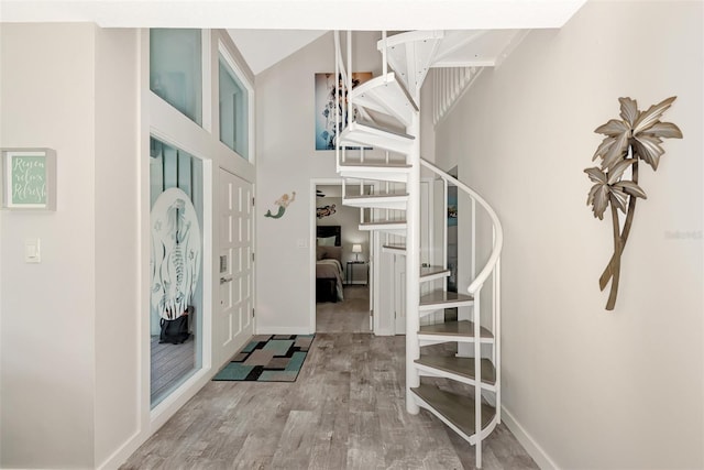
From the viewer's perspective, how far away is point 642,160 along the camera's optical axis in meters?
1.33

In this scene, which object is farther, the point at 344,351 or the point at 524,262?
the point at 344,351

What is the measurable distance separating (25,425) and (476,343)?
241 centimetres

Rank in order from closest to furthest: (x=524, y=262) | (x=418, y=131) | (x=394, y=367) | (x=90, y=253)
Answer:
(x=90, y=253)
(x=524, y=262)
(x=418, y=131)
(x=394, y=367)

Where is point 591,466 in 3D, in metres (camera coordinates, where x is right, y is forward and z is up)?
(1.09, 1.71, -1.05)

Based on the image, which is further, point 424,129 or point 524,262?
point 424,129

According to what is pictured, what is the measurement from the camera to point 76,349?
190cm

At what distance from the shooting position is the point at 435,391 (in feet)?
8.76

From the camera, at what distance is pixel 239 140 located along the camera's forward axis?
14.6 ft

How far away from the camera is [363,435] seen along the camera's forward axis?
2428mm

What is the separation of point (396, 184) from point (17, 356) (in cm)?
388

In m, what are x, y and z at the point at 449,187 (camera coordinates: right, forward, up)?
(1.21, 4.67, 0.59)

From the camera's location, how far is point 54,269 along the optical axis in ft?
6.20

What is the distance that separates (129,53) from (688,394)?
2993 millimetres

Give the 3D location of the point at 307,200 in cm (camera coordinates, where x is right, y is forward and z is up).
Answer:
(-58, 490, 44)

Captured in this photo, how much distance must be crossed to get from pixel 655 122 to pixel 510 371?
1.83 m

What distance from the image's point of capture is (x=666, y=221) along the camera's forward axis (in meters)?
1.27

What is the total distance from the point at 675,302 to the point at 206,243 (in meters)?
3.20

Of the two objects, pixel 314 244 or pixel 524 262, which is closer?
pixel 524 262

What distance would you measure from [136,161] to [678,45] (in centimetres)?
258

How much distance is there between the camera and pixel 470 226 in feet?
11.4

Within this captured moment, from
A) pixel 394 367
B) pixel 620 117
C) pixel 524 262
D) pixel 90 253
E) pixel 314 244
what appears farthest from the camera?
pixel 314 244

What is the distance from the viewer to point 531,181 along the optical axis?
222 cm
